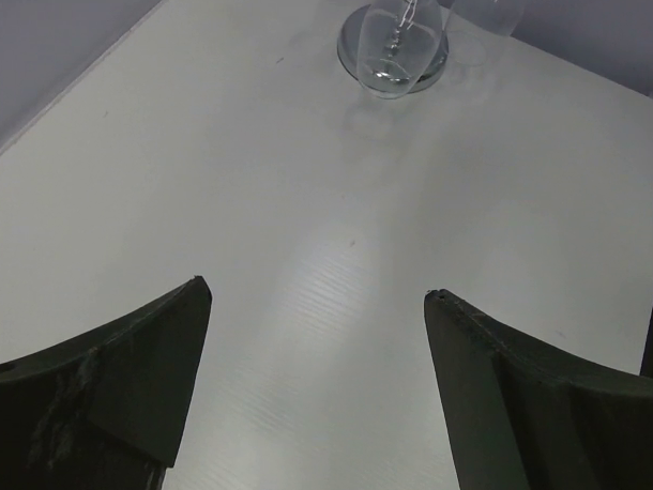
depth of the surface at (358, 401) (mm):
386
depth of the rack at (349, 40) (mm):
565
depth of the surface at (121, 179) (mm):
458
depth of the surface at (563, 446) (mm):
68
